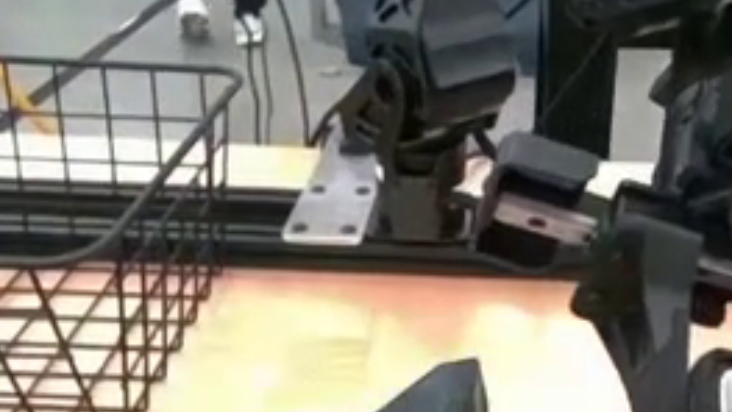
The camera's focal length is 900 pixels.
**From this vantage point, how far off is point <360, 224>? Tell me briefly.**
Looks like 59.2 centimeters.

**depth from camera for point <457, 254>
Tell me briefly.**
Estimated at 57.3 centimeters.

**Between point <407, 29> and point <257, 154>, what's the distance? Answer in a sentence.**
The distance is about 25.5 centimeters.

**Distance of point <112, 352> from the lens? Tell me briefly.**
Close to 52.4 centimeters.

**Are the camera and point <301, 154> more than 200 centimeters apart? Answer yes or no.**
No

